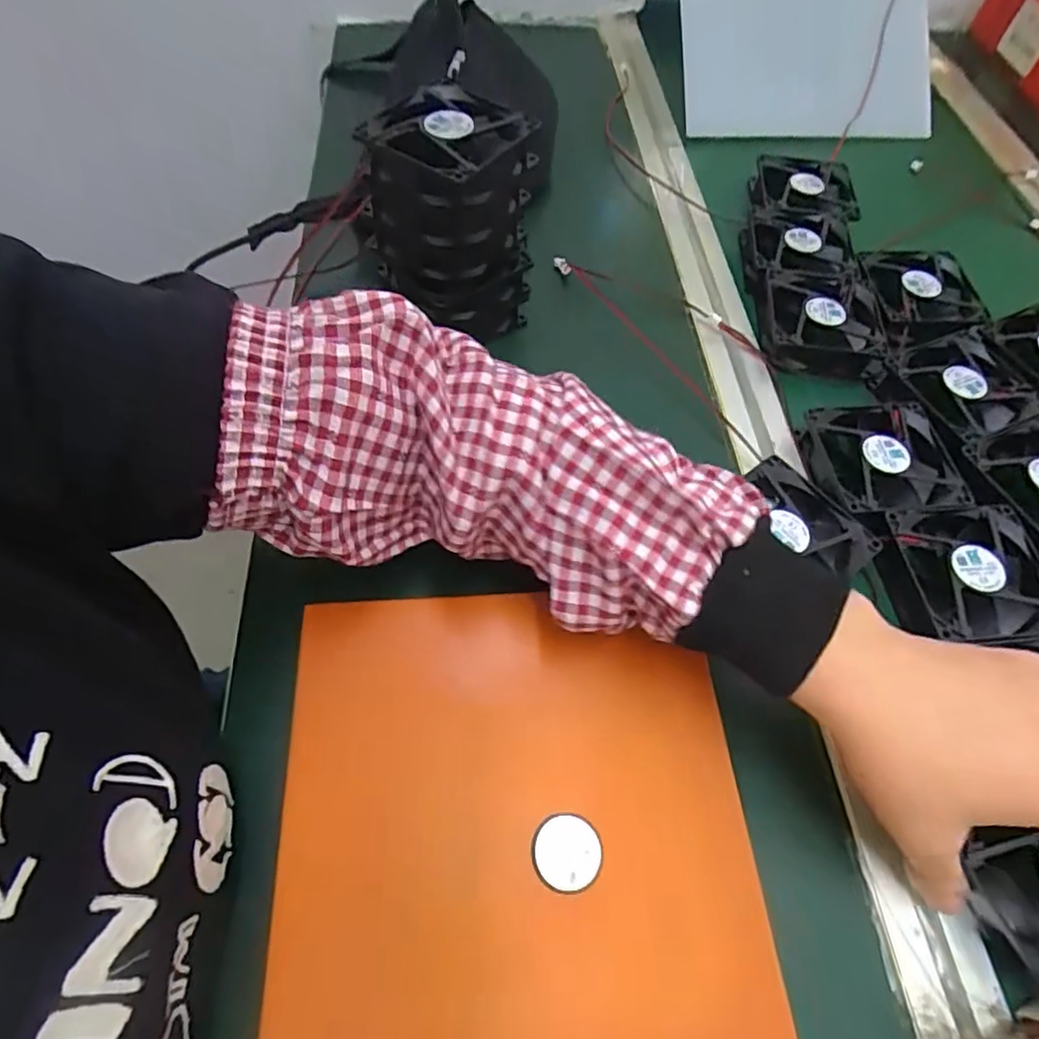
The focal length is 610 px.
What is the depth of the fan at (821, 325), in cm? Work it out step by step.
Edge pixels: (758, 326), (883, 326)
Real size ~ 9.2 cm
Size in pixels = 883 - 758 = 125 px
Depth = focal length * real size / size in pixels = 610 * 9.2 / 125 = 44.9 cm
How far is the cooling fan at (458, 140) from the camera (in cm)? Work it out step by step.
Edge pixels: (354, 132), (539, 155)
Real size ~ 11.1 cm
Size in pixels = sqrt((539 - 354)**2 + (155 - 132)**2) = 186 px
Depth = focal length * real size / size in pixels = 610 * 11.1 / 186 = 36.4 cm
